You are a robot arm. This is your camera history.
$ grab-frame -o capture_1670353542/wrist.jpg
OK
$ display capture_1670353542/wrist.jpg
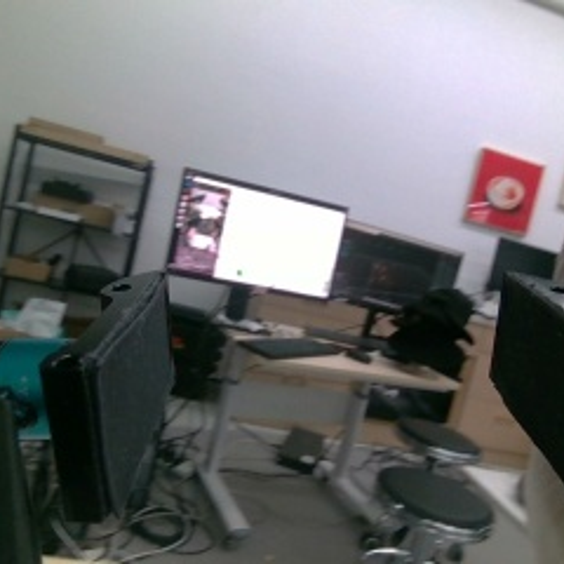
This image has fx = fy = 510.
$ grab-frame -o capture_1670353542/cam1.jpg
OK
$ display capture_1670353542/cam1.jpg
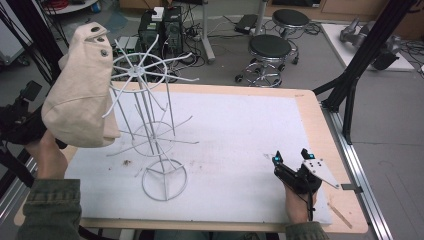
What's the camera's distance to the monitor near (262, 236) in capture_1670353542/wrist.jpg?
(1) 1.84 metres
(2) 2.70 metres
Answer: 1
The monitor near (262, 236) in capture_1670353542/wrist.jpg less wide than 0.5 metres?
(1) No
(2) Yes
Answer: 2
